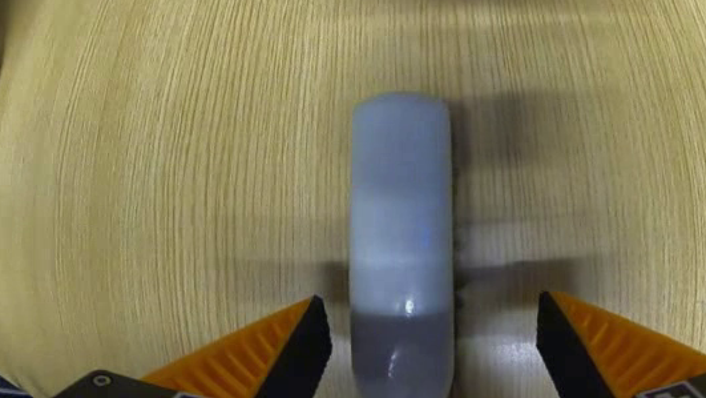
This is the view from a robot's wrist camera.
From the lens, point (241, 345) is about 0.123 m away.
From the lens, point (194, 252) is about 0.199 m away.
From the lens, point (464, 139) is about 0.178 m away.
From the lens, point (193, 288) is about 0.197 m away.
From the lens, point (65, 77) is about 0.238 m away.
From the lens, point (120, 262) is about 0.208 m away.
